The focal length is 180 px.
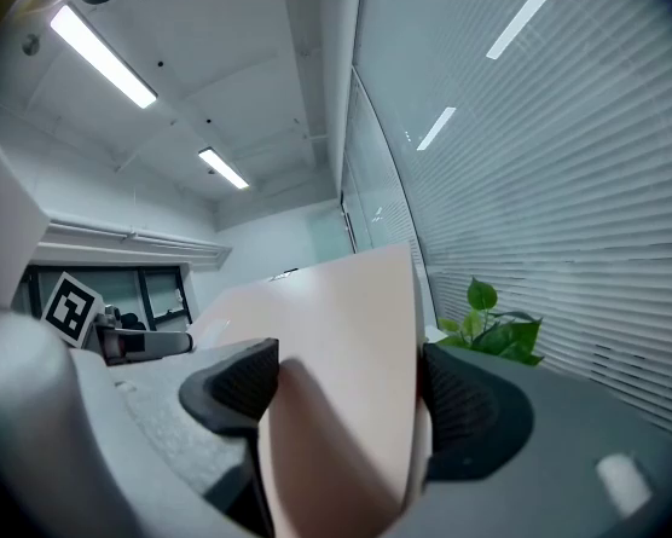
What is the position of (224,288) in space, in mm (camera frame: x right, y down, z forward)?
(-2702, 497, 4092)

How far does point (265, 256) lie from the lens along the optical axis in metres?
4.063

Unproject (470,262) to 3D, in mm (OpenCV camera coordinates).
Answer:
(458, -14, 530)

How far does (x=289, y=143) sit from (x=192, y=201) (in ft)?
8.245

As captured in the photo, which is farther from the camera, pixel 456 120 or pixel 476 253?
pixel 476 253

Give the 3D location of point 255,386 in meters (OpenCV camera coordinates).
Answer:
(-0.037, 0.054, 0.073)

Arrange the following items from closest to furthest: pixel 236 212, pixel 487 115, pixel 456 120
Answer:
pixel 487 115 < pixel 456 120 < pixel 236 212

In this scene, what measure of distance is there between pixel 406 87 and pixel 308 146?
318.2 centimetres

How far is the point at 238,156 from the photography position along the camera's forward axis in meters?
2.879

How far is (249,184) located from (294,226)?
136.1 centimetres

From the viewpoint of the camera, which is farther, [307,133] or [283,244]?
[283,244]

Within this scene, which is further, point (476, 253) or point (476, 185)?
point (476, 253)

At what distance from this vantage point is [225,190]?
149.08 inches

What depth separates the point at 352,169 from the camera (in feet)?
6.319

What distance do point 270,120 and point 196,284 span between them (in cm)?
336.4

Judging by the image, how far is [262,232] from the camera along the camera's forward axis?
407.5 centimetres

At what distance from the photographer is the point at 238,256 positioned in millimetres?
4088

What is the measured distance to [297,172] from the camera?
405.3 centimetres

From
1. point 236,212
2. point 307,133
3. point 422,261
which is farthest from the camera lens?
point 236,212

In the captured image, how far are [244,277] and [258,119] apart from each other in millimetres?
3248

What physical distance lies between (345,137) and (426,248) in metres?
1.648

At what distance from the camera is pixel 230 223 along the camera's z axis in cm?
411.0

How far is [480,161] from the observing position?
35.5 centimetres
